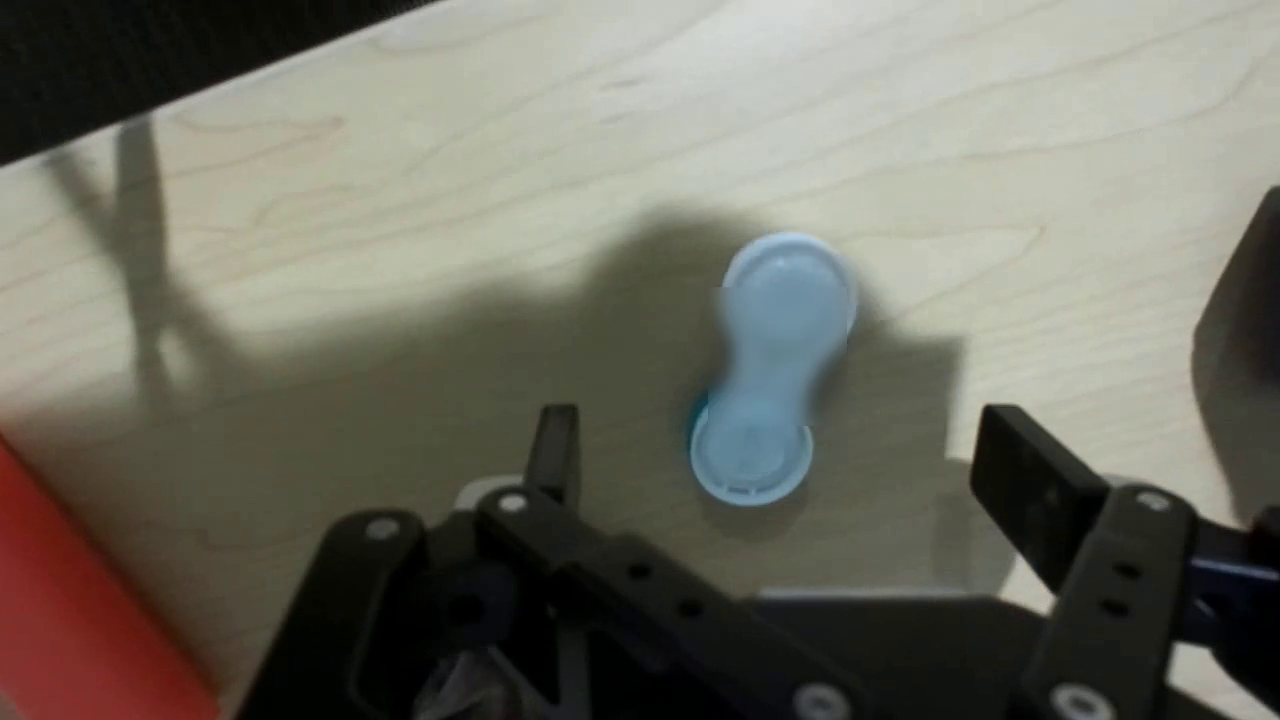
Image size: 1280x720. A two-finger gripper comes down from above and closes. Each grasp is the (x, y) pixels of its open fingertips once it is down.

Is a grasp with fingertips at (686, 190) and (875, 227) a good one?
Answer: No

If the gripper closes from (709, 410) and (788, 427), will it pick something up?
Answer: No

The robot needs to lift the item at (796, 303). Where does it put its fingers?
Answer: [[650, 482], [895, 240]]

